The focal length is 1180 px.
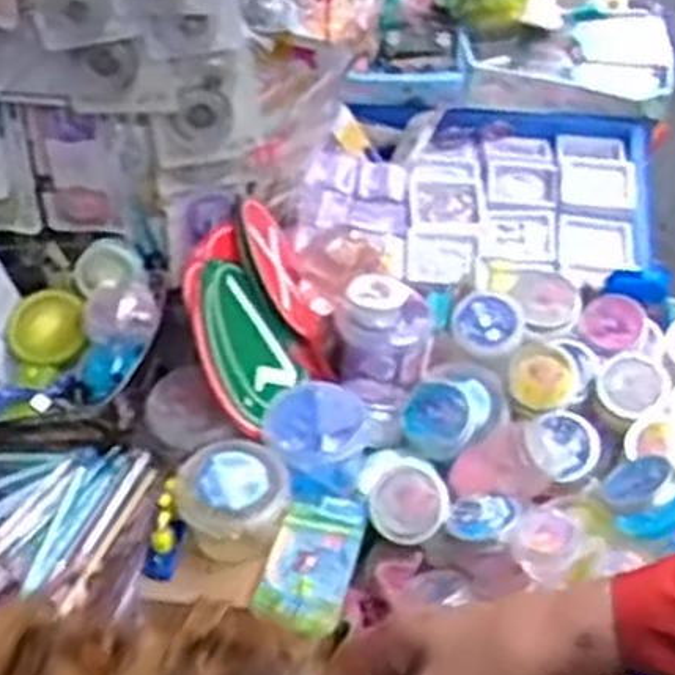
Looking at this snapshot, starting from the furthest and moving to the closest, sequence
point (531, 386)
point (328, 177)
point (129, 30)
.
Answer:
point (328, 177)
point (531, 386)
point (129, 30)

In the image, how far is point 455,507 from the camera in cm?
105.4

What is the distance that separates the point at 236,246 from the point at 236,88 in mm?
165

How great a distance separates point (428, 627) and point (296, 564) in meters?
0.510

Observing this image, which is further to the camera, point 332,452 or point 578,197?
point 578,197

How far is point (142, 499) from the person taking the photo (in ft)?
3.456

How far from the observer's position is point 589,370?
117.7cm

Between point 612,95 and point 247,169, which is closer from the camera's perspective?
point 247,169

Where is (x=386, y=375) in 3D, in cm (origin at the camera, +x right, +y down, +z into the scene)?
(5.0, 3.8, 119.8)

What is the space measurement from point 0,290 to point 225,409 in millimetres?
259

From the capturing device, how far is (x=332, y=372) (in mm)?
1260

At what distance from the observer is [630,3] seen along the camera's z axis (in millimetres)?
1704

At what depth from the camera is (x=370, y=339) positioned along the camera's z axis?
3.826 ft

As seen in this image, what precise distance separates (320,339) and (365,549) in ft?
0.814

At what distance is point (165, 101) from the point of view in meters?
1.079

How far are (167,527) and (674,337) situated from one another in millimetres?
567

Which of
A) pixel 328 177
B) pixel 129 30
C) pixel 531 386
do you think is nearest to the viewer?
pixel 129 30

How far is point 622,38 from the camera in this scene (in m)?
1.650

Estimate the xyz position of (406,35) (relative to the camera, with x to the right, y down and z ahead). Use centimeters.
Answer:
(9.5, -41.5, 161.1)

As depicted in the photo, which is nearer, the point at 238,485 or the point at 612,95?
the point at 238,485

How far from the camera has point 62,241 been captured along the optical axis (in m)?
1.243

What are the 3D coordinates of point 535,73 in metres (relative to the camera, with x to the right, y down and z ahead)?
(0.269, -0.359, 1.587)

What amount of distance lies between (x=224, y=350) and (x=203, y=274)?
7.4 centimetres
